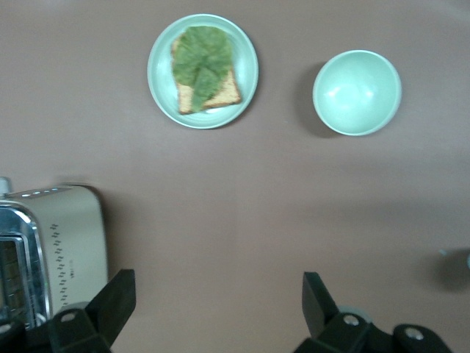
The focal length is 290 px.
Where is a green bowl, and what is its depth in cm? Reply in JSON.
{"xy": [358, 84], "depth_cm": 49.7}
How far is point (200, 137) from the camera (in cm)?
54.9
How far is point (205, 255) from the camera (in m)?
0.578
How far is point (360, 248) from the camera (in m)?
0.544
